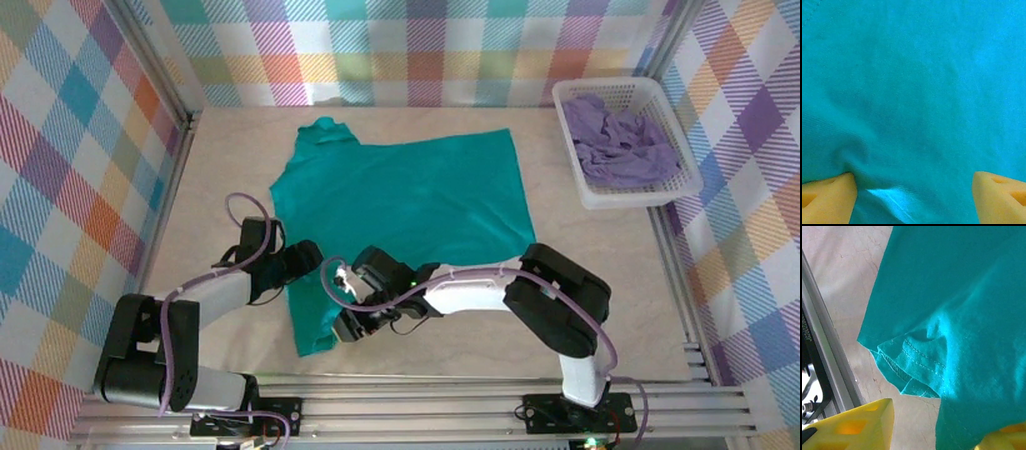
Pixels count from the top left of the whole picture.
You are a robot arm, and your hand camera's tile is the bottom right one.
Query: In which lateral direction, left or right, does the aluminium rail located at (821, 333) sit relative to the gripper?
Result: From what I can see, left.
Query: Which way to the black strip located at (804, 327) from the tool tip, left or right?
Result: Left.
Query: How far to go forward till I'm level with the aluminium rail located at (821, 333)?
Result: About 12 centimeters.
